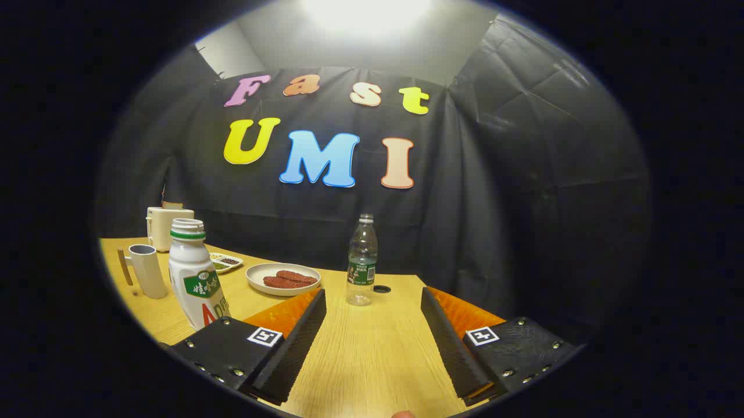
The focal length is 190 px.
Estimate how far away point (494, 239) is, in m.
0.707
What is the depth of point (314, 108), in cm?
81.2
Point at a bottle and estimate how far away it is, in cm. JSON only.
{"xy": [362, 245], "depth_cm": 39.4}
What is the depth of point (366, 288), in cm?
39.7
